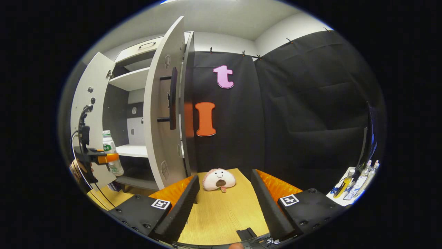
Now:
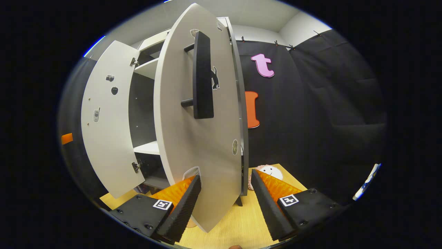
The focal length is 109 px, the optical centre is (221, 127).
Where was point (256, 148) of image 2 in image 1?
[210, 154]
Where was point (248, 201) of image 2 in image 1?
[200, 199]
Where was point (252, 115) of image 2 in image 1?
[209, 124]
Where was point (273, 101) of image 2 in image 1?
[229, 111]
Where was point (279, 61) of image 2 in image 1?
[242, 72]
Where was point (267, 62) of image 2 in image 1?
[229, 74]
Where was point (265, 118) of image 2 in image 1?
[221, 126]
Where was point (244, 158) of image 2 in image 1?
[185, 161]
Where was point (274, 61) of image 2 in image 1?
[235, 72]
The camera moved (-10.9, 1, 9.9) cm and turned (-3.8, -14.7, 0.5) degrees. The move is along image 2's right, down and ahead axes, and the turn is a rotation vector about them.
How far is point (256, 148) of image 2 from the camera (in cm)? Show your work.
In image 1: (210, 154)
Lens distortion: too large to triangulate
Estimated depth ≈ 79.2 cm
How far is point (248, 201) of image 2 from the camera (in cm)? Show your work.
In image 1: (200, 199)
Lens distortion: too large to triangulate
Estimated depth ≈ 41.1 cm
